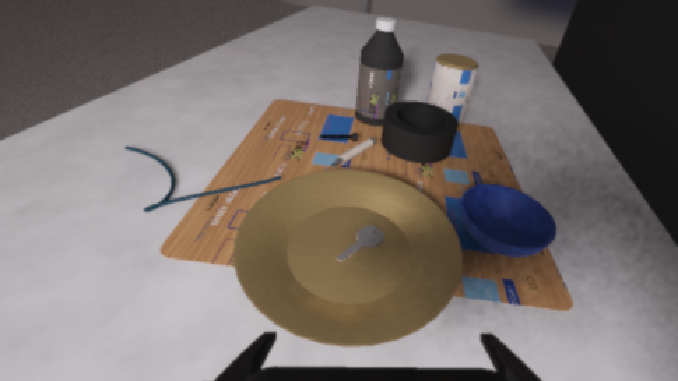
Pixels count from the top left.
The plate at 359,285, relative to the gripper: left side or right side? Reply in plain English.
That's left.
I need to know which of the bowl at 506,221 and the bolt is closer to the gripper fingertips. Reply in plain English.
the bowl
Left or right of the claw is the marker? Reply in plain English.
left
